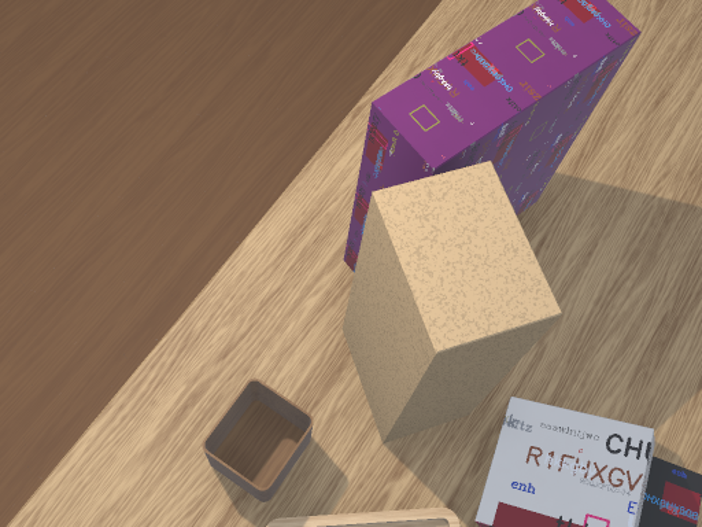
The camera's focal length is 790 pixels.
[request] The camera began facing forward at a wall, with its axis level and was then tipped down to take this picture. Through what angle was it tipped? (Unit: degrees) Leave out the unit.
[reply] 65
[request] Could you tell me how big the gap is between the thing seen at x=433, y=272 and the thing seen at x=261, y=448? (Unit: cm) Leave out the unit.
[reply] 5.4
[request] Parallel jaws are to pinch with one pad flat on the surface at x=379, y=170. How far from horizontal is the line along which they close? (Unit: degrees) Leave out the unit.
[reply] 0
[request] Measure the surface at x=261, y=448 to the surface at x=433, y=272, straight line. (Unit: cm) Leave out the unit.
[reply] 26.4
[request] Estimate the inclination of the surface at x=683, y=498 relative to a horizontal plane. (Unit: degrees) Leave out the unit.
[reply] 0
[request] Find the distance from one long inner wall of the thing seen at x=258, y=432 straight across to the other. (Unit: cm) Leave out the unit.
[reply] 5.6
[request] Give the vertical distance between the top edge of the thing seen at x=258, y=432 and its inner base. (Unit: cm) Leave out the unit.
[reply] 5.9
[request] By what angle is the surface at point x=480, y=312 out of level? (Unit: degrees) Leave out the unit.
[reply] 0
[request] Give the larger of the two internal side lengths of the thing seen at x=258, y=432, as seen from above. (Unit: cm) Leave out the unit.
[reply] 6.2
